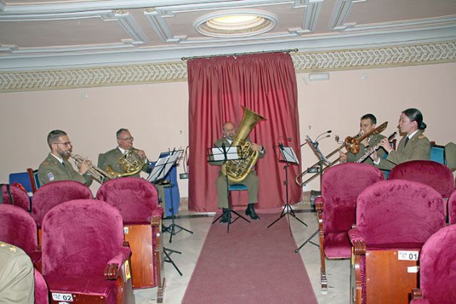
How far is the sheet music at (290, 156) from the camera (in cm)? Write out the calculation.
Edges: (280, 147), (298, 164)
Actual size ≈ 31.0 cm
Size in pixels = sqrt((298 - 280)^2 + (164 - 147)^2) = 25 px
Focal length ≈ 390 px
Depth = focal length * actual size / size in pixels = 390 * 31.0 / 25 = 483.6 cm
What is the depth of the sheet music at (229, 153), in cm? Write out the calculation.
Edges: (212, 154), (238, 153)
Actual size ≈ 32.1 cm
Size in pixels = sqrt((238 - 212)^2 + (154 - 153)^2) = 26 px
Depth = focal length * actual size / size in pixels = 390 * 32.1 / 26 = 481.5 cm
